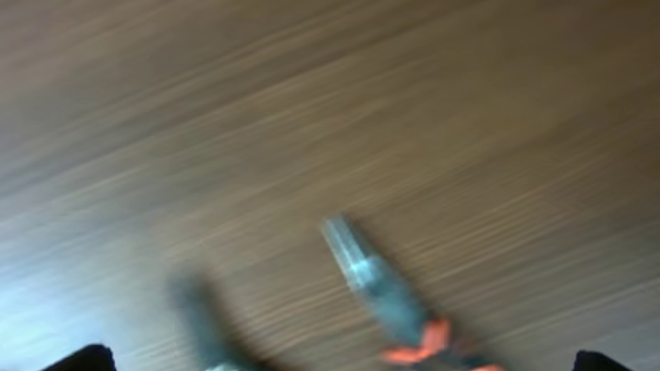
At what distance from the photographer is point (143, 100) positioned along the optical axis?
0.298 meters

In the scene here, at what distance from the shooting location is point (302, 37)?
11.36 inches

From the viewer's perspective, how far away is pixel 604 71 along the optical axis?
26.5 centimetres

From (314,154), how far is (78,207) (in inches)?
5.70

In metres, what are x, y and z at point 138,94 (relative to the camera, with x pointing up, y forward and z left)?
(0.054, 0.299, 0.114)

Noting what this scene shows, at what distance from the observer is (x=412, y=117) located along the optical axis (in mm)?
277

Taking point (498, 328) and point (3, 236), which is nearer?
point (498, 328)

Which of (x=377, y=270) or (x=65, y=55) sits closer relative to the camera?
(x=377, y=270)

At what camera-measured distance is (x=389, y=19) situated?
0.283 meters

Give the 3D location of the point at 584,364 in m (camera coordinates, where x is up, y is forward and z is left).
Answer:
(-0.033, 0.089, -0.046)

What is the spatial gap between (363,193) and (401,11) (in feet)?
0.348

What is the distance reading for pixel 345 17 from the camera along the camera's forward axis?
0.286m

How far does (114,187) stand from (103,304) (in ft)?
0.224

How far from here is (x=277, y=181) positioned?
28.3cm

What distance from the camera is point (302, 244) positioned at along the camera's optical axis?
279 millimetres

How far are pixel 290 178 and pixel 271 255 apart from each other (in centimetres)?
4.4

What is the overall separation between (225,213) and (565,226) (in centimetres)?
18.7

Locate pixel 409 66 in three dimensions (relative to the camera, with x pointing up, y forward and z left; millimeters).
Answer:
(67, 279, -45)

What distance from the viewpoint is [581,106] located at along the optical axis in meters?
0.265

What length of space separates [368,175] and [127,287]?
6.04 inches

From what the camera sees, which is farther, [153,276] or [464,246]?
[153,276]
